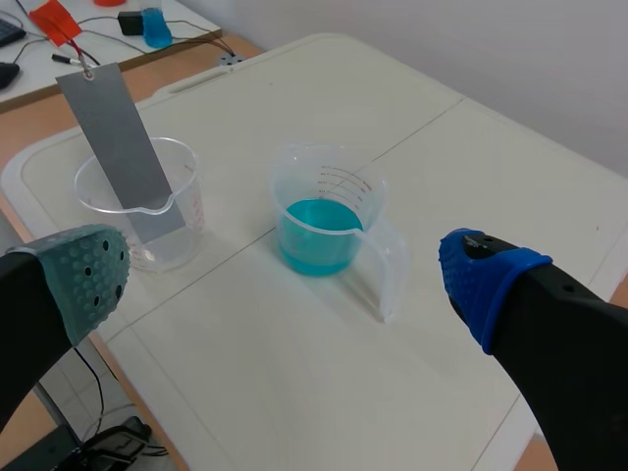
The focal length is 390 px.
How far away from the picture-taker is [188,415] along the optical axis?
0.27 metres

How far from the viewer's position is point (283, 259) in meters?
0.36

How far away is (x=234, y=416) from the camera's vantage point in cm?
27.6

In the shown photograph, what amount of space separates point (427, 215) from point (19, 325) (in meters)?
0.38

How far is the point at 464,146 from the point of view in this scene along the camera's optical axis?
1.581 ft

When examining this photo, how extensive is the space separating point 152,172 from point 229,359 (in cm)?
17.4

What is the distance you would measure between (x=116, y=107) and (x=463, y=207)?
0.35m

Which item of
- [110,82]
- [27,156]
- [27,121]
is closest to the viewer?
[110,82]

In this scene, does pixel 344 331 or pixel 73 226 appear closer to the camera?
pixel 344 331

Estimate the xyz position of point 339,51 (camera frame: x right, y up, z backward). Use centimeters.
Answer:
(3.0, 28.6, -60.2)

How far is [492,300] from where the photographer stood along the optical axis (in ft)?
0.30

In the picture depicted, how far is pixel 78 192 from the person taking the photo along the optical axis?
0.28 meters

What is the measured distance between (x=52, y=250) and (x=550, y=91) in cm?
71.1

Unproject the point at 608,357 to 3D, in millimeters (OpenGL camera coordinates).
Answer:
(48, -21, -62)

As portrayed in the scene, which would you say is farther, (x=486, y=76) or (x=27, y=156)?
(x=486, y=76)

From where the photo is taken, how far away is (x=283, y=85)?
0.53 m

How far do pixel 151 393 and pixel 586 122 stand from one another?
690mm

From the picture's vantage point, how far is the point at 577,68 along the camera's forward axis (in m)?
0.56

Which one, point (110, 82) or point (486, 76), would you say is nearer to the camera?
point (110, 82)

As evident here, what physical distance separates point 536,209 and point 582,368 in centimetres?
41.0

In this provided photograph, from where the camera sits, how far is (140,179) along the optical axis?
332 mm

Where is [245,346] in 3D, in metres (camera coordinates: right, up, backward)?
(-0.059, -0.092, -0.308)

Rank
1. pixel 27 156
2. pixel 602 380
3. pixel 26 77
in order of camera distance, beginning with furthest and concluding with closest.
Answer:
1. pixel 26 77
2. pixel 27 156
3. pixel 602 380
